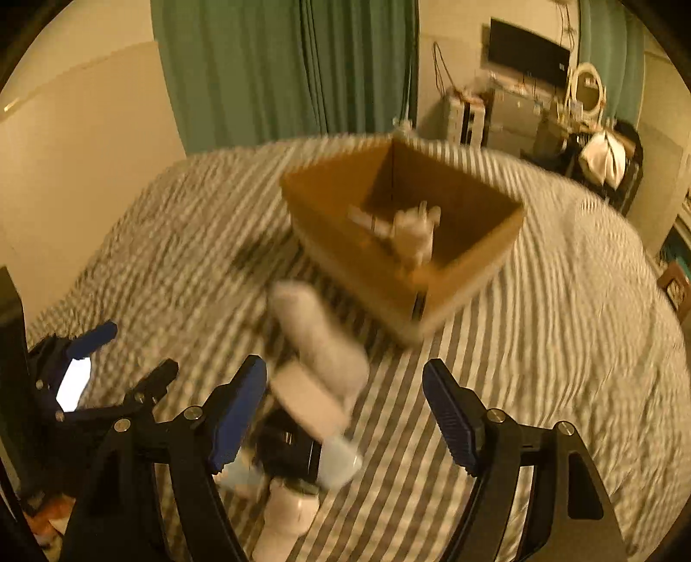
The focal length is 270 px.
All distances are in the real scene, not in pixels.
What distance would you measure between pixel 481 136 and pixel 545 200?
59.26 inches

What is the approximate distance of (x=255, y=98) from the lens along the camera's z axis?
3.915 ft

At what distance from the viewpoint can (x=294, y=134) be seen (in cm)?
177.6

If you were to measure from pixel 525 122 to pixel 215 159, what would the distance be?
79.08 inches

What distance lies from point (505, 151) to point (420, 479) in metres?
2.131

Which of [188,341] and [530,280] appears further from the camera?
[530,280]

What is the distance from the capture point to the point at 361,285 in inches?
9.52

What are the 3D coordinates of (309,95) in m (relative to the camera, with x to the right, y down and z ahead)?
(-0.303, -1.666, 1.822)

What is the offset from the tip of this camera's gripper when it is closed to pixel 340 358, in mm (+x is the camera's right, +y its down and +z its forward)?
(-5, 18, 80)

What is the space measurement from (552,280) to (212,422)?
41.5cm

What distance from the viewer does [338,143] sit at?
23.00 inches

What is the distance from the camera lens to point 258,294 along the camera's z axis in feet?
1.006

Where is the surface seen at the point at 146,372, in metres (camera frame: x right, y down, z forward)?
(-0.243, 0.100, 0.247)

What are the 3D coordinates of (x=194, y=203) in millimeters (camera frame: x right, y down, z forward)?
(-297, -171, 446)

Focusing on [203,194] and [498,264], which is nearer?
[498,264]

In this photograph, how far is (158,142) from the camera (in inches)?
25.31

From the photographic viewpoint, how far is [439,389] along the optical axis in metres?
0.095

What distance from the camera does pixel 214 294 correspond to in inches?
13.16

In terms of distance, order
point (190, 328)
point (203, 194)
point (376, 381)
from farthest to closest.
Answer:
point (203, 194), point (190, 328), point (376, 381)

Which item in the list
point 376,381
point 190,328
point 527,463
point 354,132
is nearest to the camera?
point 527,463

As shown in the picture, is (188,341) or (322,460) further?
(188,341)

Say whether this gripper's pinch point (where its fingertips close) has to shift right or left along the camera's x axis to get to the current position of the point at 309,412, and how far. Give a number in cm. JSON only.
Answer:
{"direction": "left", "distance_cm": 2.7}

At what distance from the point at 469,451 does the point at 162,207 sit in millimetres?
652

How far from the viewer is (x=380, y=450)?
0.690 feet

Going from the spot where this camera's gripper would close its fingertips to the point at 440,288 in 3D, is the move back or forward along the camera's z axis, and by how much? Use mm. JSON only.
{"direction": "forward", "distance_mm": 55}

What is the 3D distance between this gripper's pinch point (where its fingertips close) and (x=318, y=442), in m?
0.121

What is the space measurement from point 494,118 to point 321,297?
6.356 feet
